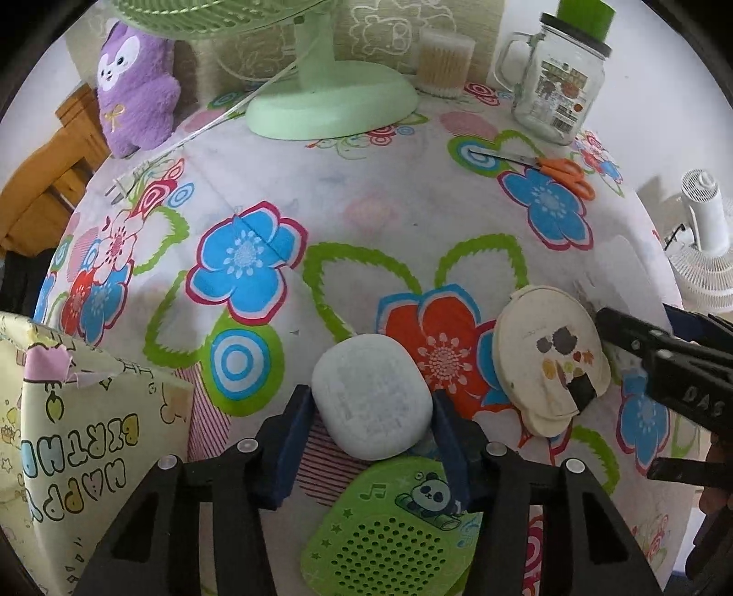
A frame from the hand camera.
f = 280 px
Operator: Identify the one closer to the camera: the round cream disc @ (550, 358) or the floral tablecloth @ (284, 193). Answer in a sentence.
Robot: From the camera's viewpoint, the closer of the round cream disc @ (550, 358) and the floral tablecloth @ (284, 193) is the round cream disc.
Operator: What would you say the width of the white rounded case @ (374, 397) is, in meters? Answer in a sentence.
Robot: To grasp the white rounded case @ (374, 397), the gripper must open about 0.043 m.
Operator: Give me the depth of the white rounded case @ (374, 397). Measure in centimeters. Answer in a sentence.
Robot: The white rounded case @ (374, 397) lies at roughly 10.4 cm from the camera.
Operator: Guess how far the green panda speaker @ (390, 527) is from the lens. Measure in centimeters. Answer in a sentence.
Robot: Measured from the camera, the green panda speaker @ (390, 527) is 9.7 cm away.
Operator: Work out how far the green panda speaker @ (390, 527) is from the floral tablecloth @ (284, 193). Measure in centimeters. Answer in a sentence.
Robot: The segment joining the green panda speaker @ (390, 527) and the floral tablecloth @ (284, 193) has a length of 19.9 cm.
